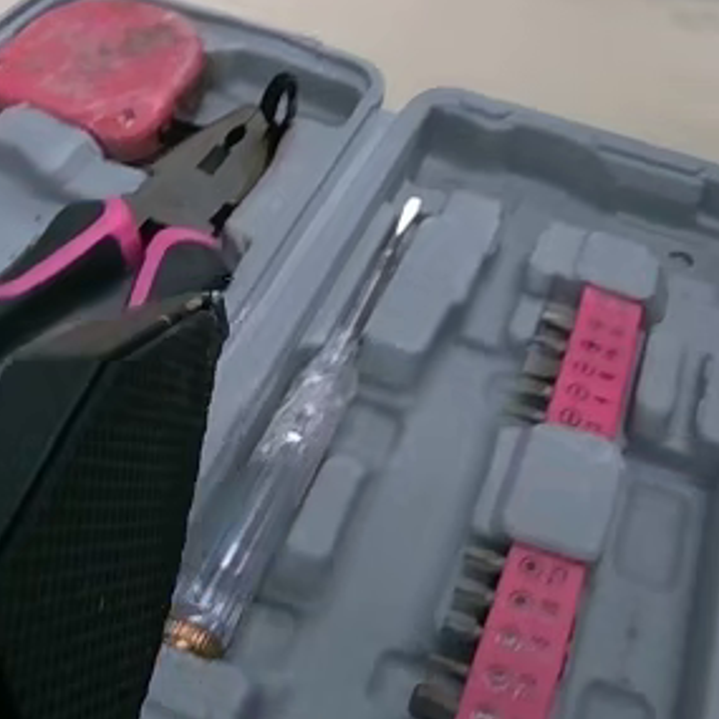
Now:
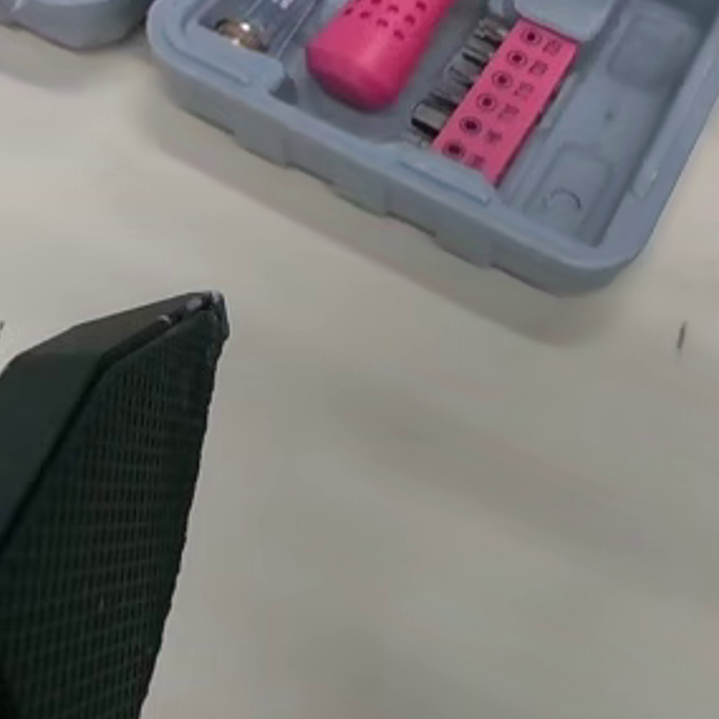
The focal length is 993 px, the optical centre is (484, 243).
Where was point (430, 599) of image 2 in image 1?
out of view
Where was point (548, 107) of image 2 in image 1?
[566, 658]
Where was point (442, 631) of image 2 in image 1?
out of view
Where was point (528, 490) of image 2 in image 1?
out of view
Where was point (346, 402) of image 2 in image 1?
out of view
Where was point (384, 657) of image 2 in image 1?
out of view
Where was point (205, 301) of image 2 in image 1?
on the gripper
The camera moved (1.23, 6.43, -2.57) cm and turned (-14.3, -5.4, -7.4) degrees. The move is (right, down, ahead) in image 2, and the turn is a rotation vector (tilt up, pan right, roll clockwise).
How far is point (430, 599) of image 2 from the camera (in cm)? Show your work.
Same point in image 1: out of view, so can't triangulate
Estimated depth ≈ 18.2 cm
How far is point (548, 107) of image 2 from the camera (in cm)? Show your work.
Same point in image 1: (566, 658)
Lens distortion: small
Without the rotation = (566, 658) rotated by (14.3, 5.4, 7.4) degrees = (617, 405)
Parallax in y = 405 − 107 = 298 px
Pixels from centre = 405 − 243 = 162 px
Depth = (focal length × move down − pixels from centre × move ahead) / parallax = (993 × 6.43 − 162 × (-2.57)) / 298 = (6384.99 − (-416.34)) / 298 = 6801.33 / 298 = 22.8 cm
